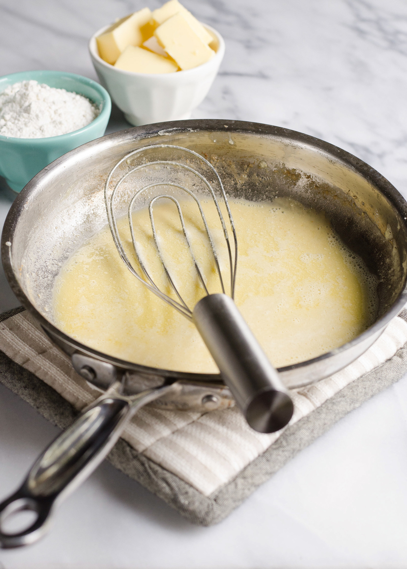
The distance between the lens and the metal whisk handle at (243, 363) is 15.9 inches.
Of the whisk at (216, 305) and the white ceramic bowl at (157, 87), the camera is closer to the whisk.
The z-distance from the camera to the butter cube at (144, 61) is 25.1 inches.
